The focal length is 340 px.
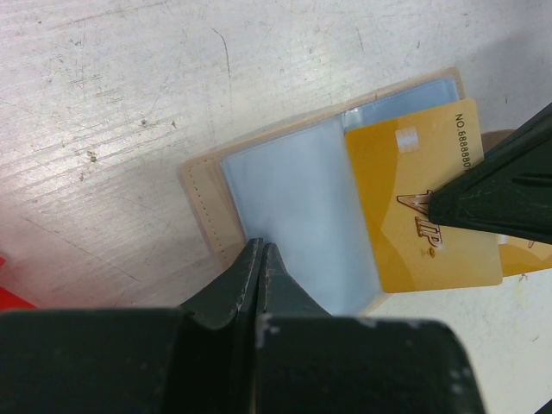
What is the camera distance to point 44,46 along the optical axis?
0.398ft

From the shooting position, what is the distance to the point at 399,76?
0.17 meters

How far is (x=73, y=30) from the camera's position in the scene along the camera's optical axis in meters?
0.12

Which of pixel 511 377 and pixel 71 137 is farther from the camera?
pixel 511 377

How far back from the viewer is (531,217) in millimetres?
130

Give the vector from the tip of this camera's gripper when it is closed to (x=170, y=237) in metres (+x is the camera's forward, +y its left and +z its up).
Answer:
(-0.006, 0.039, 0.006)

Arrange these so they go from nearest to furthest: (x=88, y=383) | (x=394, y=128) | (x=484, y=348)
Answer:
(x=88, y=383) < (x=394, y=128) < (x=484, y=348)

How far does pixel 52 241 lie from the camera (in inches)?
5.05

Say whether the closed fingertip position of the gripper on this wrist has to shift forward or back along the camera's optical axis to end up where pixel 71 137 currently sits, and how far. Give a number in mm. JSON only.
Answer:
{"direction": "back", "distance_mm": 22}

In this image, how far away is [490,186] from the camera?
0.13 m

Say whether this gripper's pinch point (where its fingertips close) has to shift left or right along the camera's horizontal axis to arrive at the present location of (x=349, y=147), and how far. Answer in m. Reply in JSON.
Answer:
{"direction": "right", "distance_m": 0.041}

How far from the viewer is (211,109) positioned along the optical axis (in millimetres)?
144

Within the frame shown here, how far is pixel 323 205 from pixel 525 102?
15.5 centimetres

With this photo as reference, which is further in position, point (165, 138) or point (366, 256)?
point (366, 256)

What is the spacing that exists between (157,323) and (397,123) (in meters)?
0.14

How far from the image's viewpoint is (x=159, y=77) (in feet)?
0.44

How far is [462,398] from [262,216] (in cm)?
12.5

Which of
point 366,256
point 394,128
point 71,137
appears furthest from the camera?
point 366,256

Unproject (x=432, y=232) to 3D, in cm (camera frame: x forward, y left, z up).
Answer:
(15.5, -7.3, -1.0)

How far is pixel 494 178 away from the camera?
13.2 centimetres

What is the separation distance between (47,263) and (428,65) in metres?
0.20

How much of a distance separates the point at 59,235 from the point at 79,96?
0.05 metres

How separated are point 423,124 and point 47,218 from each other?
15.4 cm

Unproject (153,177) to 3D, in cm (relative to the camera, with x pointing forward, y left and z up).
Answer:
(13.8, 5.0, 1.4)

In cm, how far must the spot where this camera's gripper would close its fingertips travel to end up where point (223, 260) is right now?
1.9

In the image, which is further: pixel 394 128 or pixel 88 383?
pixel 394 128

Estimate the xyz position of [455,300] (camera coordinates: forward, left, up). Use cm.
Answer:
(20.4, -11.0, -5.4)
